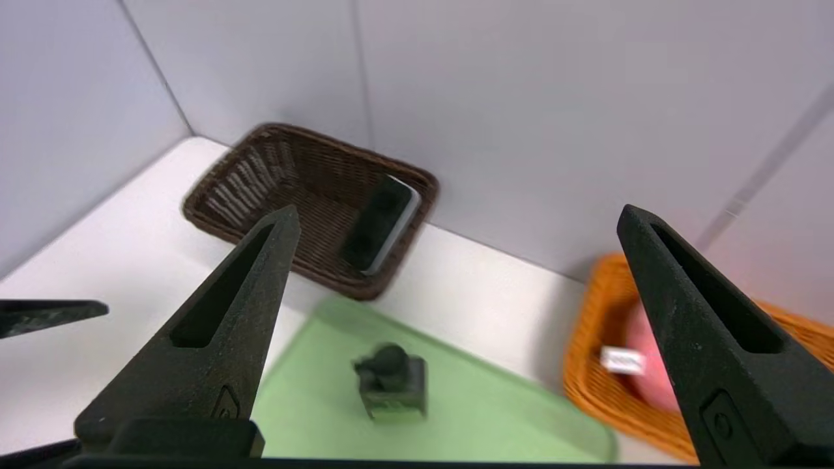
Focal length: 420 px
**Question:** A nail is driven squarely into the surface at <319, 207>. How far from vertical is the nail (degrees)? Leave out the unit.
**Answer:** 1

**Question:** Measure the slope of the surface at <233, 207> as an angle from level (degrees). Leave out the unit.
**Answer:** 78

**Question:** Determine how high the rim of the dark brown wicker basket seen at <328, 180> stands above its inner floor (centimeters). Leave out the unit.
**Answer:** 10

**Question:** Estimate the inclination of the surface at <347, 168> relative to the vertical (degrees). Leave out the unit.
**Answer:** 7

